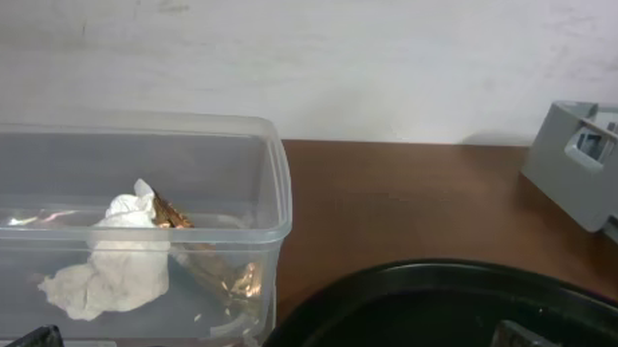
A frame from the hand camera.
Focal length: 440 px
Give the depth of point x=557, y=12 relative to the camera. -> It's about 630 mm away.
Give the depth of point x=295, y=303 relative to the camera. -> It's about 345 mm away.
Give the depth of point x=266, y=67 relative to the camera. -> It's about 585 mm away.
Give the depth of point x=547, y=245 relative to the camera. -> It's about 466 mm away.
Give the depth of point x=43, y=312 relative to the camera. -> It's about 245 mm away.
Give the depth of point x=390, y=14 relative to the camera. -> It's about 586 mm away.
